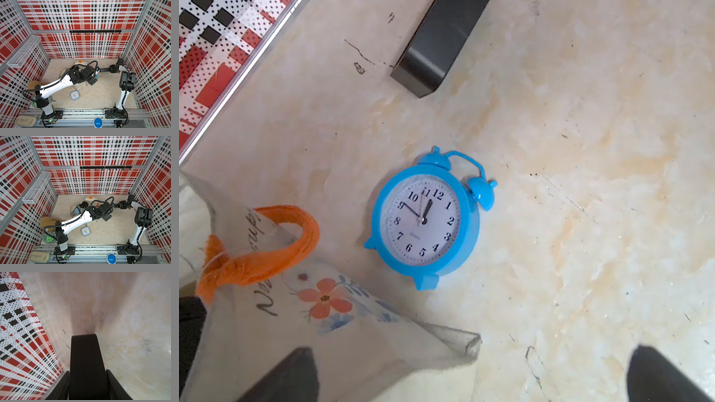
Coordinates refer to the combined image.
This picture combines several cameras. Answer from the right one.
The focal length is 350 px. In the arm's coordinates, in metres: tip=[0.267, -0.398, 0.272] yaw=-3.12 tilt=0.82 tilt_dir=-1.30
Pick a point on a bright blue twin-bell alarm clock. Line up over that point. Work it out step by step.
Bright blue twin-bell alarm clock: pixel (426, 217)
Where the gripper would land: (539, 313)
Gap right in the picture: about -0.106 m
Gap up in the picture: about 0.086 m
Picture right, in the arm's axes = (cos(yaw), sin(yaw)) = (cos(-3.12), sin(-3.12)) = (-1.000, -0.022)
Picture up, in the arm's axes = (-sin(yaw), cos(yaw)) = (0.022, -1.000)
Move = gap right * picture right + gap up * picture up = -0.106 * (-1.000, -0.022) + 0.086 * (0.022, -1.000) = (0.108, -0.084) m
New position = tip + move = (0.267, -0.398) + (0.108, -0.084) = (0.375, -0.482) m
Length of the move = sqrt(0.108^2 + (-0.084)^2) = 0.137 m
Lined up before moving (within 0.02 m)? 0.137 >= 0.02, so no
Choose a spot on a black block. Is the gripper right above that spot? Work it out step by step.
Black block: pixel (451, 17)
Where the gripper would land: (539, 313)
Gap right in the picture: about -0.061 m
Gap up in the picture: about 0.256 m
Picture right, in the arm's axes = (cos(yaw), sin(yaw)) = (cos(-3.12), sin(-3.12)) = (-1.000, -0.022)
Picture up, in the arm's axes = (-sin(yaw), cos(yaw)) = (0.022, -1.000)
Move = gap right * picture right + gap up * picture up = -0.061 * (-1.000, -0.022) + 0.256 * (0.022, -1.000) = (0.067, -0.255) m
New position = tip + move = (0.267, -0.398) + (0.067, -0.255) = (0.334, -0.653) m
Length of the move = sqrt(0.067^2 + (-0.255)^2) = 0.264 m
Lined up (within 0.02 m)? 0.264 >= 0.02, so no
